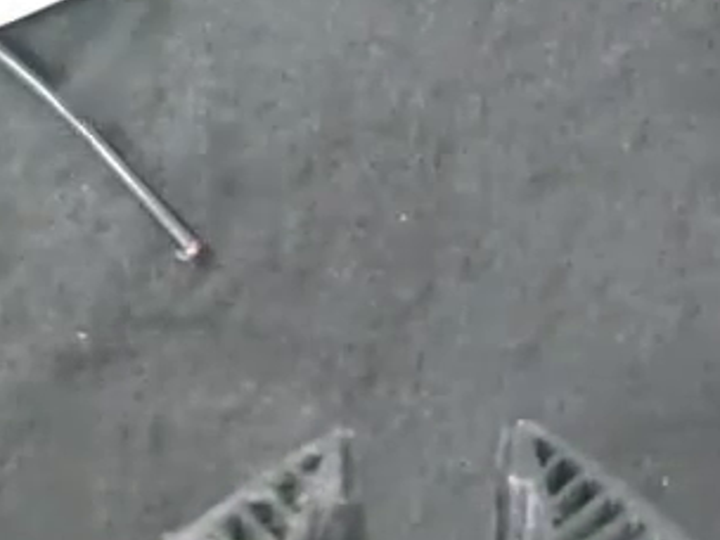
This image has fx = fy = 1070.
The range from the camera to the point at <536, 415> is 6.7 inches.
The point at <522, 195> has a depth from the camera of 7.1 inches.
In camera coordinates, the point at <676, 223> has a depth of 6.8 inches.
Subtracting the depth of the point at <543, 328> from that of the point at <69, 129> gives 1.1 inches.
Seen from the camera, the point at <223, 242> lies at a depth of 7.5 inches.
